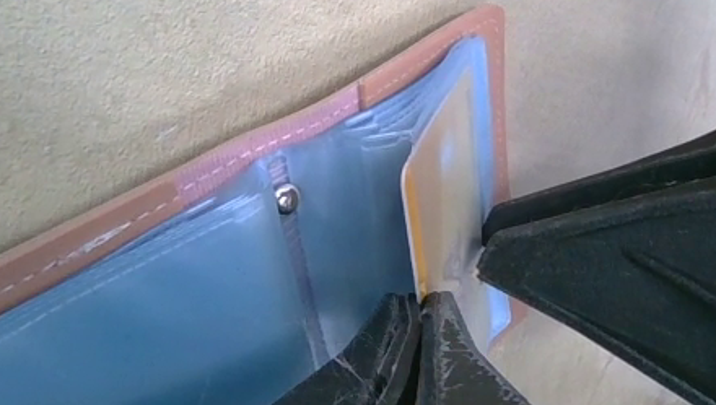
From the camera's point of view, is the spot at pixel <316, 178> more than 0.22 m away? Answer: no
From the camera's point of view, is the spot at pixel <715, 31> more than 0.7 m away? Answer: no
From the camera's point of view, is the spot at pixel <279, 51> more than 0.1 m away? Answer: yes
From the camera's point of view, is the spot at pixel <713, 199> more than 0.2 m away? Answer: no
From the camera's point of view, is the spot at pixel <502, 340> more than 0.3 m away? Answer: no
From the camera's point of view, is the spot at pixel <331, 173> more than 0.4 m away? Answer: no
